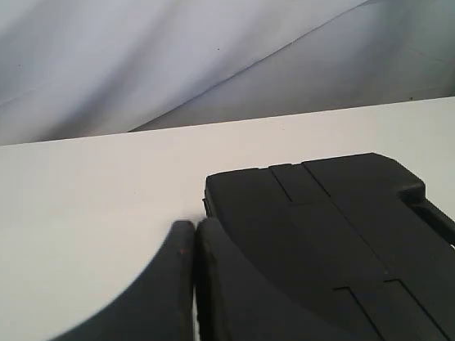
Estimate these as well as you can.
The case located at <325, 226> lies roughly 9.8 inches from the fingertips.
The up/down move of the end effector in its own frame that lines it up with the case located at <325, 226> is 4.0 inches down.
